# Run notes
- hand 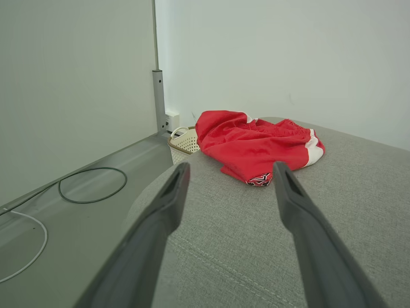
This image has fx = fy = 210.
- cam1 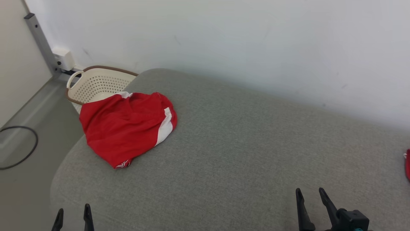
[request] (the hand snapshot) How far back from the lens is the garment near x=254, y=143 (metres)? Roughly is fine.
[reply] 0.32
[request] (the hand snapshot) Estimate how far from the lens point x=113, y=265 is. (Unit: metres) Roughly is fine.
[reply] 0.06
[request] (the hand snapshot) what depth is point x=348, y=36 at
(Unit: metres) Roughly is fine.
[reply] 0.52
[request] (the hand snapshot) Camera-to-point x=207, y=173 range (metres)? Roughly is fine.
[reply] 0.34
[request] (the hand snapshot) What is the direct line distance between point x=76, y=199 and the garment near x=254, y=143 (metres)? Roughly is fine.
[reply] 0.70
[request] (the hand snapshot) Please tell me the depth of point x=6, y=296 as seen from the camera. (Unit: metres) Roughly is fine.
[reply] 0.47
